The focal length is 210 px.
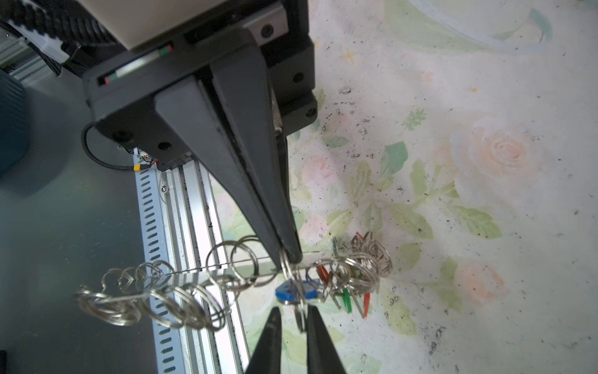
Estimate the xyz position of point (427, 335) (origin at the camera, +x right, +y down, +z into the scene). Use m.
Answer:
(0.149, 0.141, 0.230)

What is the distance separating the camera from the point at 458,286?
0.235 meters

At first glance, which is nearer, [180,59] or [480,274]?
[180,59]

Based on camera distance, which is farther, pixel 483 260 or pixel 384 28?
pixel 384 28

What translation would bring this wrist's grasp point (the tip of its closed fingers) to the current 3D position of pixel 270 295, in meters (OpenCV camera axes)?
(-0.028, 0.068, 0.178)

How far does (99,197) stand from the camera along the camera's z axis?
0.369m

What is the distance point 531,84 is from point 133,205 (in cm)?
59.8

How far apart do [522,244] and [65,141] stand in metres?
0.750

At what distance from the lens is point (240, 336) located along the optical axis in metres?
0.270

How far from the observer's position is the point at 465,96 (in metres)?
0.282

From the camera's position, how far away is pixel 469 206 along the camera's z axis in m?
0.250

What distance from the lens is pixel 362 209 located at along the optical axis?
274 mm

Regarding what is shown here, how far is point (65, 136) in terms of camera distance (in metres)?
0.423

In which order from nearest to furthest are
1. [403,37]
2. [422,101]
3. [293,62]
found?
[293,62], [422,101], [403,37]

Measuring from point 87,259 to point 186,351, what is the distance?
0.228 metres

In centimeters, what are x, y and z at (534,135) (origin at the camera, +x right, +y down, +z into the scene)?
(29.4, -7.2, 25.5)

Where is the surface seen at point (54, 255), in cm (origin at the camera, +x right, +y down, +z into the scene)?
(-41.1, 9.0, 35.9)

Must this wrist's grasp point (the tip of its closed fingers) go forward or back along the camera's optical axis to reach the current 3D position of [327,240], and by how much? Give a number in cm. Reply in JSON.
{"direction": "forward", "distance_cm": 18.0}

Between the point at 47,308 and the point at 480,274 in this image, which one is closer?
the point at 480,274

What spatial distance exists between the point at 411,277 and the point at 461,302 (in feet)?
0.174

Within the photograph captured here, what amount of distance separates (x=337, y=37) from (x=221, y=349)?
0.469 meters

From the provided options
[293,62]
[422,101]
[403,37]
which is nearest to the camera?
[293,62]

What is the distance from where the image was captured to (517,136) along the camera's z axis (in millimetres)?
258

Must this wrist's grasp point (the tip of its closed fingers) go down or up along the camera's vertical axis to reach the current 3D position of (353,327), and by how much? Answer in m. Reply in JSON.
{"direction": "down", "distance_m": 0.091}

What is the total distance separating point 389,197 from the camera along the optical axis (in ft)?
0.890

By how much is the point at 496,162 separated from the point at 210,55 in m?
0.331

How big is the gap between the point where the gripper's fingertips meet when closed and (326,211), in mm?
197
